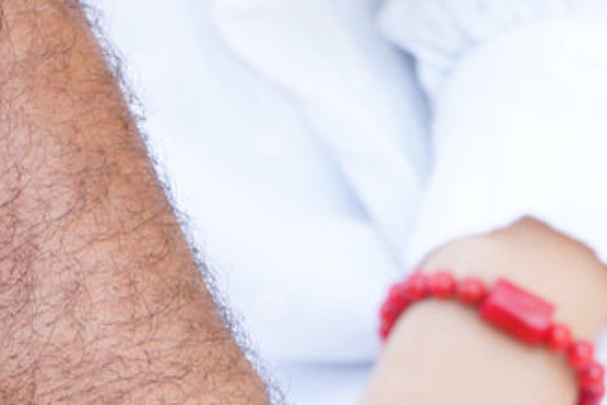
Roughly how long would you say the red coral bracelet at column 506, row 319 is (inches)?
2.0in
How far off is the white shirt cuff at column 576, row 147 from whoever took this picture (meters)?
0.540m
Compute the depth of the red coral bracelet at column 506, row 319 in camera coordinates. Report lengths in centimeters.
52.1cm
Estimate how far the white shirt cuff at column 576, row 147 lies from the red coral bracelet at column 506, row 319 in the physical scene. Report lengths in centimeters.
4.9cm
